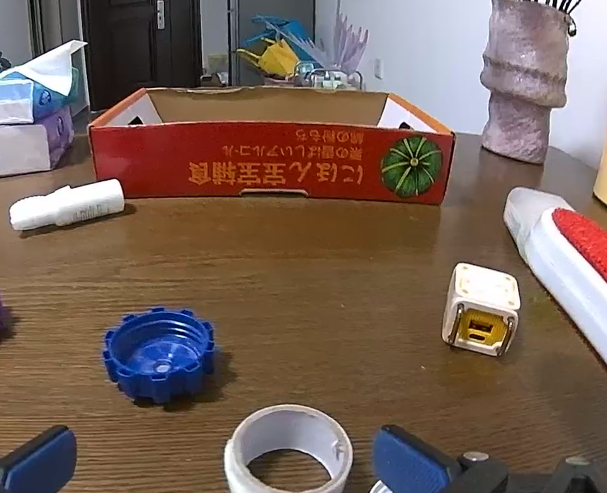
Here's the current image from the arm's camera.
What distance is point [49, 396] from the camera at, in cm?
roughly 19.6 cm
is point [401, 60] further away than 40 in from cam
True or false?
true
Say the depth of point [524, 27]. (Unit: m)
roughly 0.565 m
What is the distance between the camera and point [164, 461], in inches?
roughly 6.8 in
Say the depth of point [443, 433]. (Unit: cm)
roughly 19.9 cm
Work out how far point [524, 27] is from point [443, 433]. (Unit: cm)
roughly 59.9 cm
